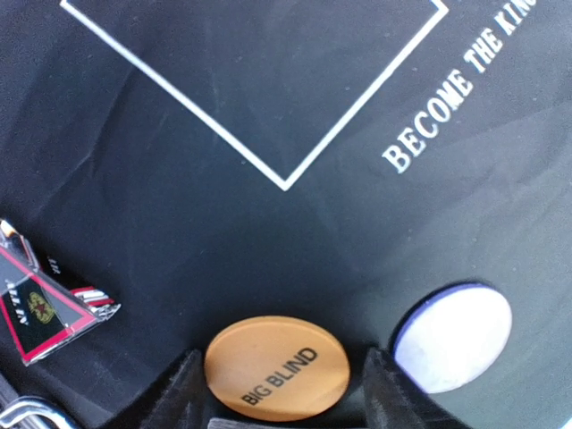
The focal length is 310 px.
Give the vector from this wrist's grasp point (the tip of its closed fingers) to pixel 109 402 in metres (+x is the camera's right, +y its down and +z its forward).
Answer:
(-0.077, 0.033, 0.007)

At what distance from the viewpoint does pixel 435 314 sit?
85mm

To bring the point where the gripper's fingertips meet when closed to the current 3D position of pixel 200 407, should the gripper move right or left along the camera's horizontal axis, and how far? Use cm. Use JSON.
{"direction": "left", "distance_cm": 2.6}

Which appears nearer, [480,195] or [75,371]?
[480,195]

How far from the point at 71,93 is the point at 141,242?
5.1 centimetres

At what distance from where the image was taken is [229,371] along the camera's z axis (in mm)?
88

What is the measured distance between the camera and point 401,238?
0.264 feet

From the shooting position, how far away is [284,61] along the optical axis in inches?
2.75

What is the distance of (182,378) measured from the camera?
0.072m

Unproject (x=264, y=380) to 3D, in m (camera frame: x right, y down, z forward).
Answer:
(-0.006, 0.055, 0.088)

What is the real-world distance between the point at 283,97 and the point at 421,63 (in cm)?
3.8

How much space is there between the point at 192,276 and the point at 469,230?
3.28 inches

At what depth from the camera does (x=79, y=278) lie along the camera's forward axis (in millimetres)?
86

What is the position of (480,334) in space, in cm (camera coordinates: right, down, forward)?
(7.1, 4.5, 8.8)

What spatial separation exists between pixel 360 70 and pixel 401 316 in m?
0.073

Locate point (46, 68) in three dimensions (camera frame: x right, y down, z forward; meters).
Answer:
(-0.075, -0.045, 0.069)

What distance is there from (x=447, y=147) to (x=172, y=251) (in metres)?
0.082

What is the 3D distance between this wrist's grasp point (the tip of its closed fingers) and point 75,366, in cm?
9.0

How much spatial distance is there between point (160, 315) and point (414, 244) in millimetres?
80

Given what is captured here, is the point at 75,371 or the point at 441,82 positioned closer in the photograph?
the point at 441,82

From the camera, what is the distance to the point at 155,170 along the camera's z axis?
7.7cm

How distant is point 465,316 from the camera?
3.37 inches

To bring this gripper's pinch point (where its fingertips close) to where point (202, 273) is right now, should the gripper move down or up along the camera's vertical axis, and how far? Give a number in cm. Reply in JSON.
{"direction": "up", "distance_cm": 3.4}

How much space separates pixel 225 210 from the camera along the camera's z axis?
7.9cm

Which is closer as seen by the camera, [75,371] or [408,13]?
[408,13]
